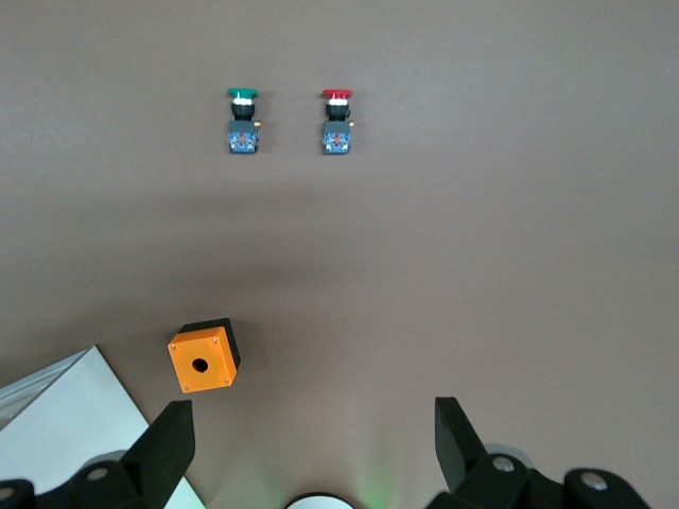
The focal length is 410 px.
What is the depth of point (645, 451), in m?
0.694
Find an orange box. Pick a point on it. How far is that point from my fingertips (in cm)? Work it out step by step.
Where the fingertips would meet: at (314, 405), depth ≈ 16.4 cm
Orange box: at (204, 350), depth ≈ 56.1 cm
Forward = object depth - fingertip depth = 56.1 - 16.4 = 39.7 cm
Right of the fingertips ≈ -17.8 cm
Down from the fingertips ≈ 7.0 cm
Total distance = √(forward² + right² + down²) = √(39.7² + (-17.8)² + 7.0²) = 44.1 cm
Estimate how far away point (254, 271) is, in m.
0.596
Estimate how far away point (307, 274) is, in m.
0.598
